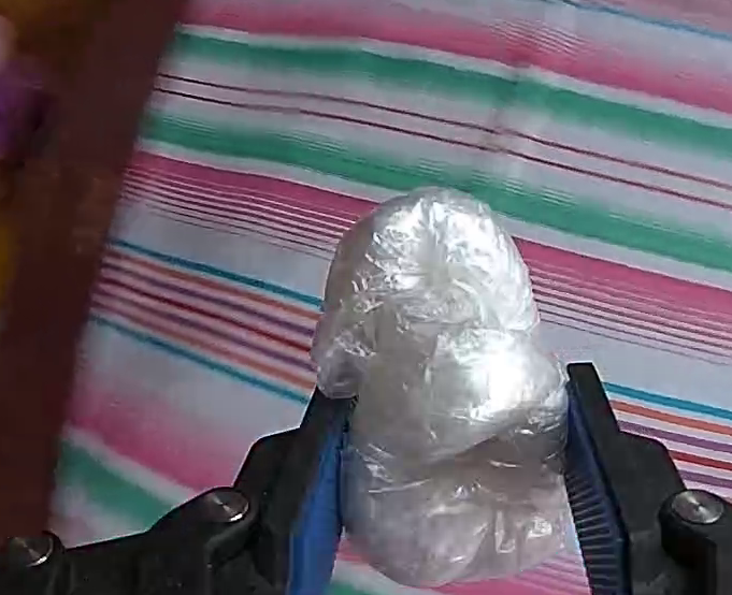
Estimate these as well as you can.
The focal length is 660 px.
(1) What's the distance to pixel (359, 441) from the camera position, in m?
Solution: about 0.107 meters
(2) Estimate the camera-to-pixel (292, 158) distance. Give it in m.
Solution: about 0.239 meters
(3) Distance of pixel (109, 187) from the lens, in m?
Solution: about 0.242 meters
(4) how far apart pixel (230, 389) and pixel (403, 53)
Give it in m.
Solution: about 0.143 meters
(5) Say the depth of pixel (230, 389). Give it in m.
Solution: about 0.208 meters
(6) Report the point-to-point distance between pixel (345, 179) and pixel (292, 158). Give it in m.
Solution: about 0.024 meters
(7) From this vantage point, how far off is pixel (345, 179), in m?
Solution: about 0.229 meters
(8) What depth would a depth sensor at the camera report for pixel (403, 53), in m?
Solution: about 0.247 meters
